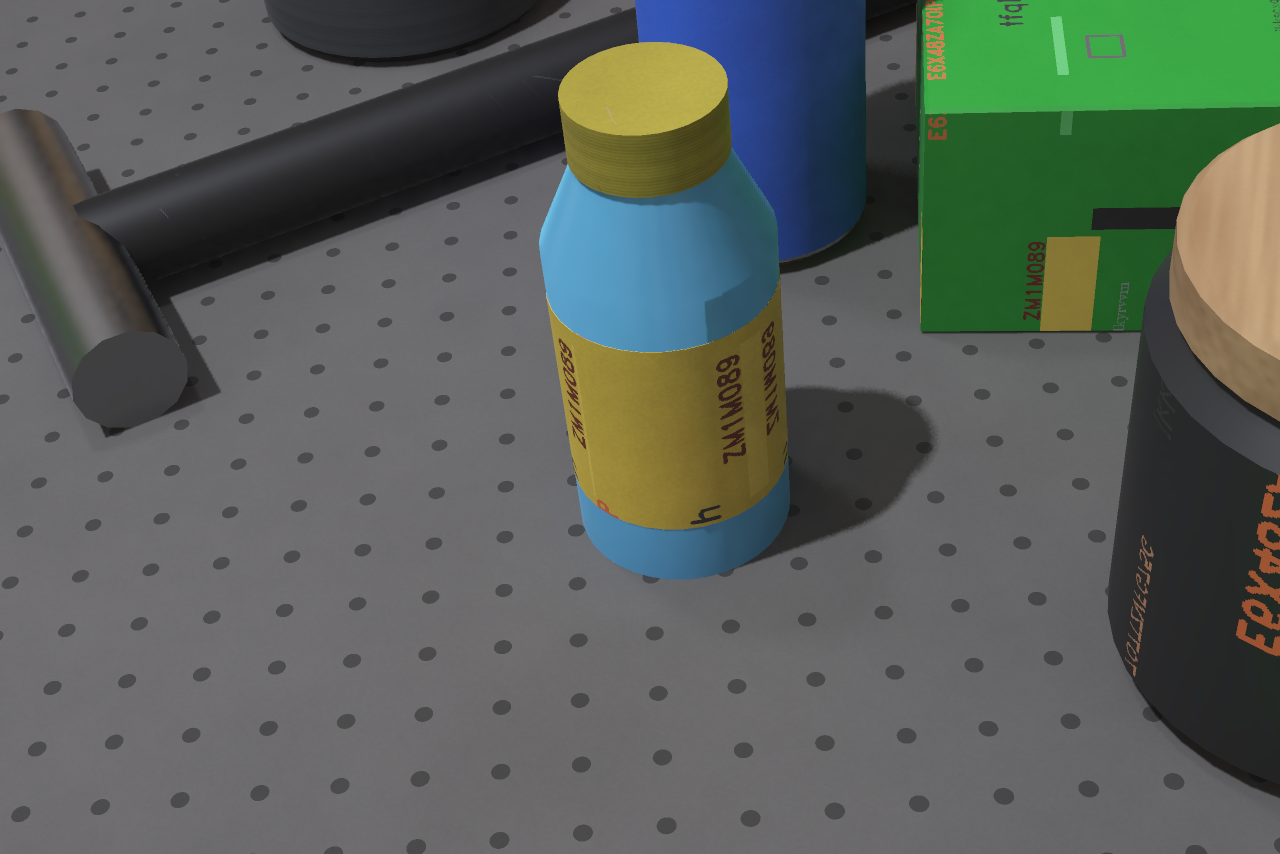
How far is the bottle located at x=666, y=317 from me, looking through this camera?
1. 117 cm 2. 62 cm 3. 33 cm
3.

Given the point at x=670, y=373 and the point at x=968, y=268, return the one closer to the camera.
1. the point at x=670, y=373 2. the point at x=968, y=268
1.

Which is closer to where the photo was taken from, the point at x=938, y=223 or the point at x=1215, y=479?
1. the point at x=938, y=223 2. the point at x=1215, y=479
2.

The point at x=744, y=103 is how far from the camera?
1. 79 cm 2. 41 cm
2.

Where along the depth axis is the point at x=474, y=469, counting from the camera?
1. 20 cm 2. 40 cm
2.

